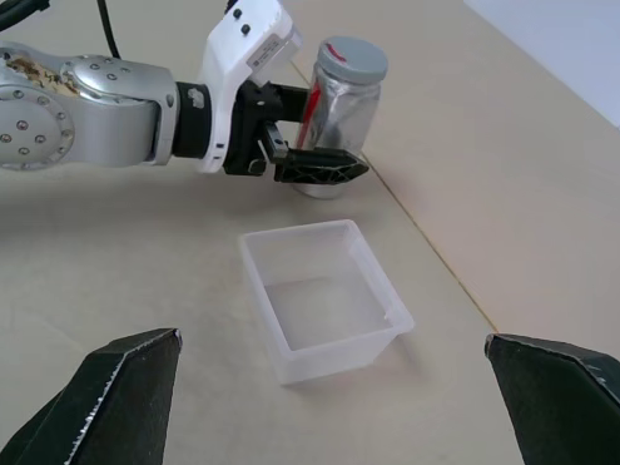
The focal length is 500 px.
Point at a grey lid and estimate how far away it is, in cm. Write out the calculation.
Pixel: (357, 62)
Edge pixels: (318, 51), (388, 69)
Apparent size = √((388 - 318)² + (69 - 51)²) = 72 px
True size ≈ 5.0 cm
Depth = focal length × true size / apparent size = 500 × 5.0 / 72 = 34.7 cm
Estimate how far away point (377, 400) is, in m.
0.297
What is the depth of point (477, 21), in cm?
77.8
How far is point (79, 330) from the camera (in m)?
0.283
